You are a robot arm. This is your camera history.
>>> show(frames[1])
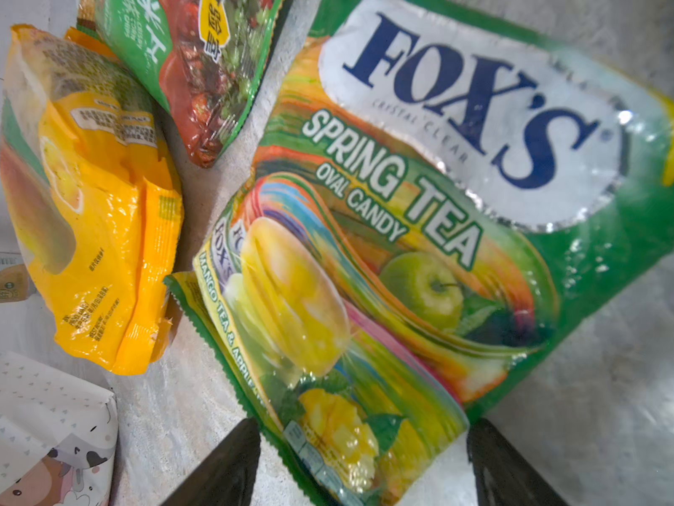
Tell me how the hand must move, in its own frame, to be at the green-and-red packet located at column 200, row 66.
3.1 inches left, 4.3 inches up and 4.3 inches forward, gripper frame.
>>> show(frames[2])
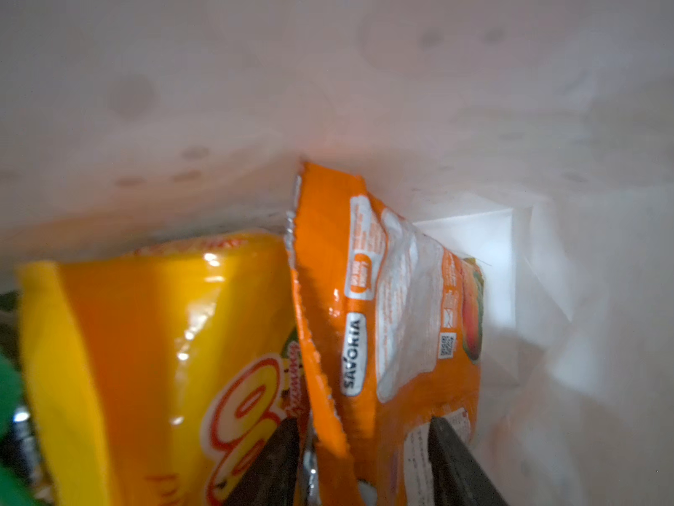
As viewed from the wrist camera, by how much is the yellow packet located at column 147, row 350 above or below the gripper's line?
Looks like 1.7 inches up.
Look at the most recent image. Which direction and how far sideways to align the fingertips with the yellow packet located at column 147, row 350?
It comes to 2.0 inches left.
